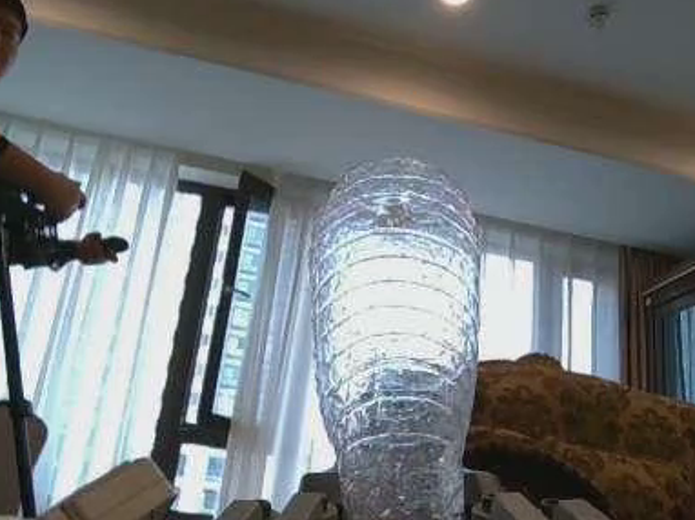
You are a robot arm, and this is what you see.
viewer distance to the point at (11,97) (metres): 3.69
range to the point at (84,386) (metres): 3.60
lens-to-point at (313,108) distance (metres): 3.38
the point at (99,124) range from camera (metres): 3.83
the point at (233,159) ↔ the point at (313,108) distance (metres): 0.76
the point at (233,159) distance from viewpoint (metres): 3.96
